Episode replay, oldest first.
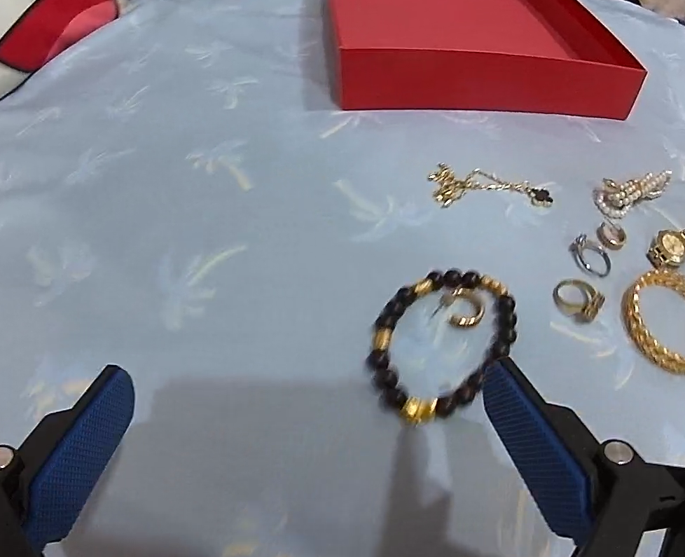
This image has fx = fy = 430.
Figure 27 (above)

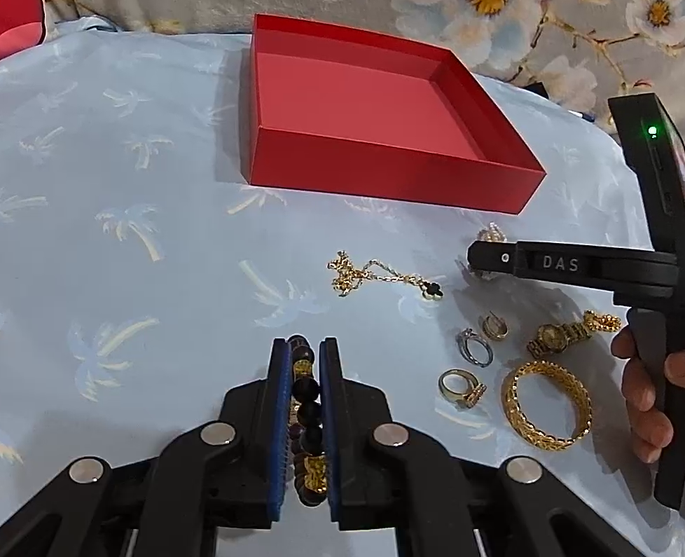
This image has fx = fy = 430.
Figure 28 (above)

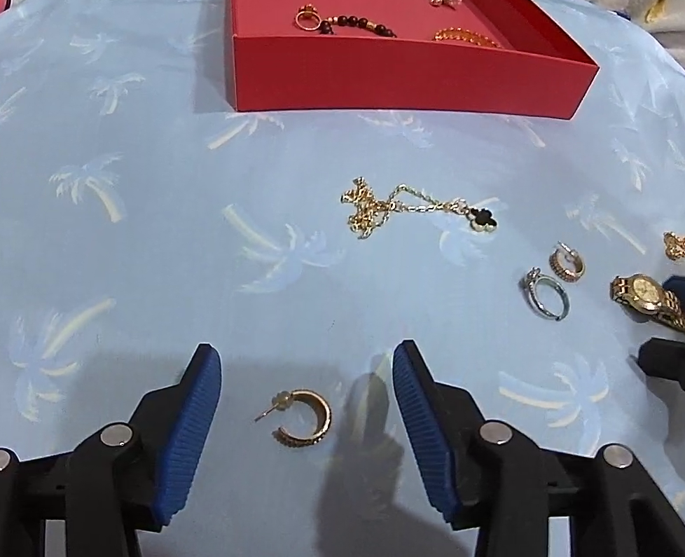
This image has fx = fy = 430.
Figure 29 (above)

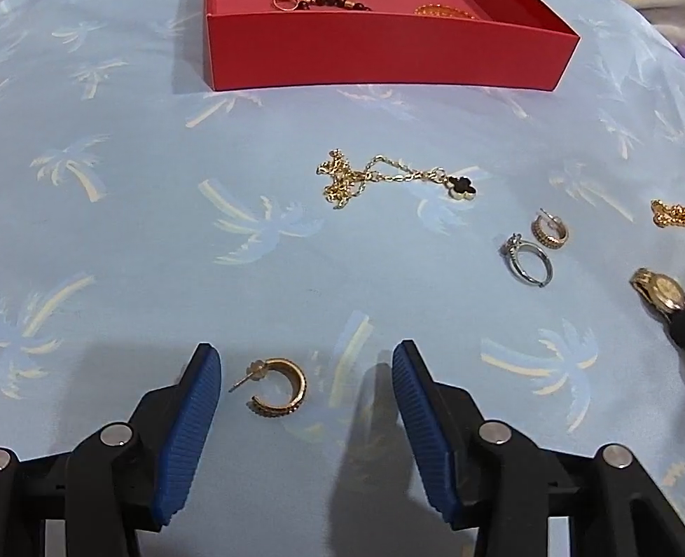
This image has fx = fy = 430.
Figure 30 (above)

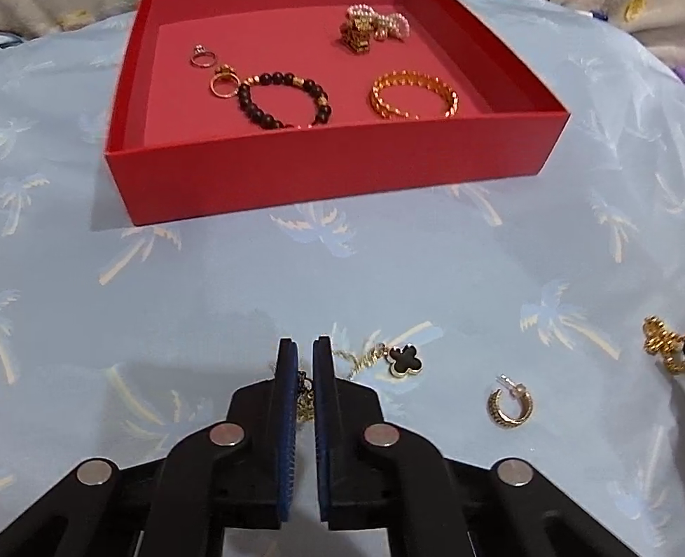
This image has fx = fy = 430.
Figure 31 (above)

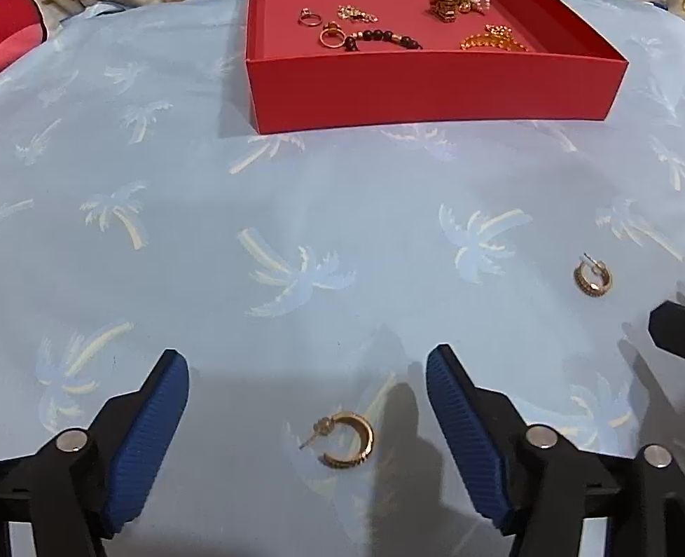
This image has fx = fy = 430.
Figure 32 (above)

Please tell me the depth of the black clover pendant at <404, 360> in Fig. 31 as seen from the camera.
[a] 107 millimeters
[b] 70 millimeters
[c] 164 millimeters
c
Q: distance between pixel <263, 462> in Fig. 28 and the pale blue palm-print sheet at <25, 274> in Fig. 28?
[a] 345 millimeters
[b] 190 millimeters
b
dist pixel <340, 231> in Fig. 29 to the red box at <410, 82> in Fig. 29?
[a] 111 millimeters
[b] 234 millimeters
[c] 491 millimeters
a
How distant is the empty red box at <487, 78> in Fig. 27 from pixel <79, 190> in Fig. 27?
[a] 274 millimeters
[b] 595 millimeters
a
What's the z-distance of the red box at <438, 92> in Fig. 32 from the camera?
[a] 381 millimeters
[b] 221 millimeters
b
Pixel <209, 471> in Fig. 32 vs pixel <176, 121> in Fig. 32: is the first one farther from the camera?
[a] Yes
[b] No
b
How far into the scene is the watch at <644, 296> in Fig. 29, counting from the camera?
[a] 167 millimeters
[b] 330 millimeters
a
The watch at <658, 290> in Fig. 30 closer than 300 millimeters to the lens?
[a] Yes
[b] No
a
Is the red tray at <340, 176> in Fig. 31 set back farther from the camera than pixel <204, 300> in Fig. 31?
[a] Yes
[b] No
a
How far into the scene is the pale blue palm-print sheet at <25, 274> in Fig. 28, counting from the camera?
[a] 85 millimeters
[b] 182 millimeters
b
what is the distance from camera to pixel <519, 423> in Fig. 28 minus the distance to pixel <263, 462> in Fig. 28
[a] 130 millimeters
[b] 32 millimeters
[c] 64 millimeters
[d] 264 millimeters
a
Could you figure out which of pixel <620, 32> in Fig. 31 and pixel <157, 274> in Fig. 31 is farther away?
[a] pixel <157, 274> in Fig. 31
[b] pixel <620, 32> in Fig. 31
b
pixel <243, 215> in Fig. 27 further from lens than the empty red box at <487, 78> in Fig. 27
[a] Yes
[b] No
b
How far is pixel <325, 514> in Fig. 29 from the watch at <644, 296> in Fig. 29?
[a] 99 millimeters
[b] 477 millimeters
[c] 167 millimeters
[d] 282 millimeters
c
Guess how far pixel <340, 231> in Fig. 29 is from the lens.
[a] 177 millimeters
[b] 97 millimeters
a
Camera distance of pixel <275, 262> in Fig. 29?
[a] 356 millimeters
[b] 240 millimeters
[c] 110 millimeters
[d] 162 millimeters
d
